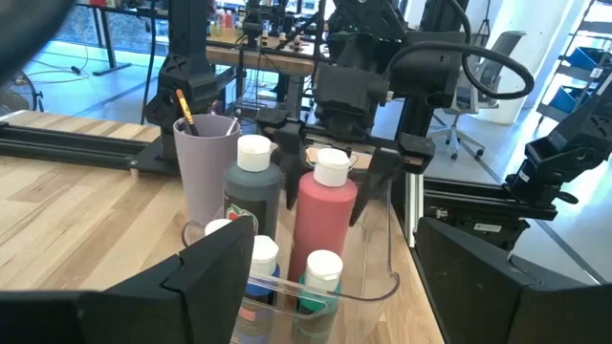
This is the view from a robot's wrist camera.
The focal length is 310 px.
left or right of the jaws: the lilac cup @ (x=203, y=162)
left
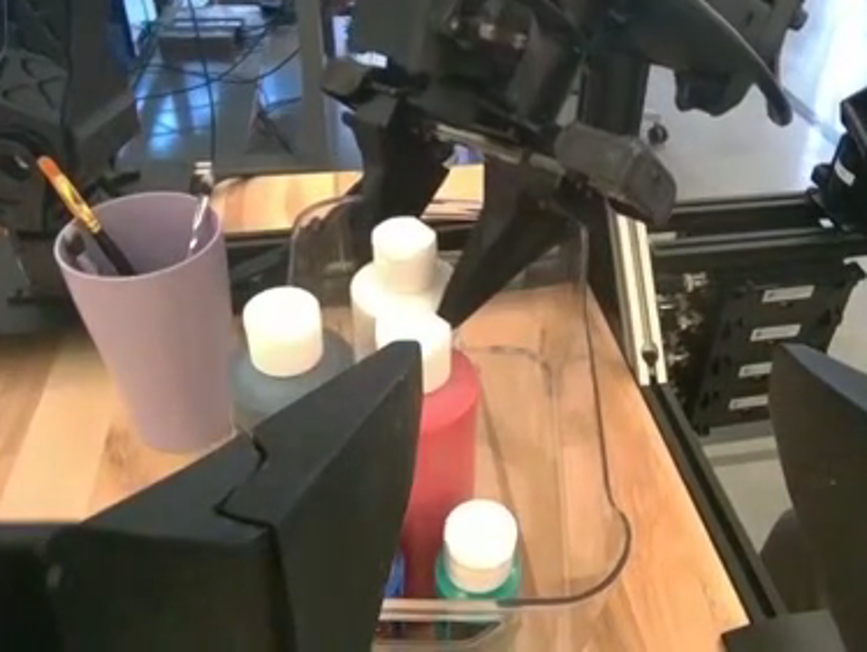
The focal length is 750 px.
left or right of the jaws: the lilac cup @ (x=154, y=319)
left
